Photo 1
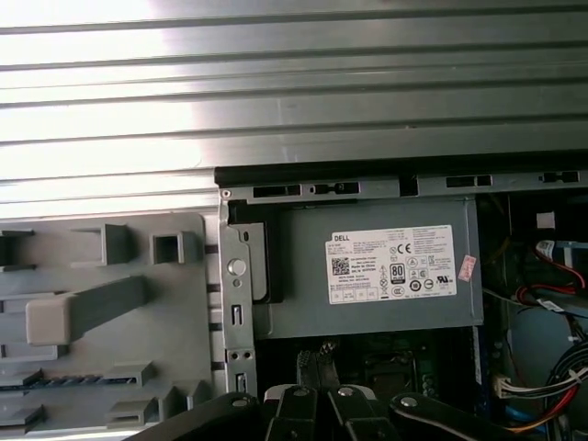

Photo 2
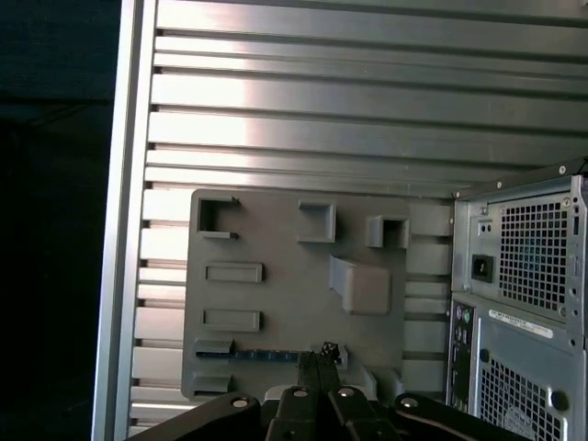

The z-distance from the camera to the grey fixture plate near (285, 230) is 36 cm.
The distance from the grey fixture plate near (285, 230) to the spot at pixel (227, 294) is 9 cm.
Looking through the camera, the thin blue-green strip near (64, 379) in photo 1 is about 36 cm away.
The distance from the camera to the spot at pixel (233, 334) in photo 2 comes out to 36 cm.
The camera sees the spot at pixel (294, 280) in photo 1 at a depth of 22 cm.
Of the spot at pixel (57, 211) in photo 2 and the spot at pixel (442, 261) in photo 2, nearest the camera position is the spot at pixel (442, 261) in photo 2.
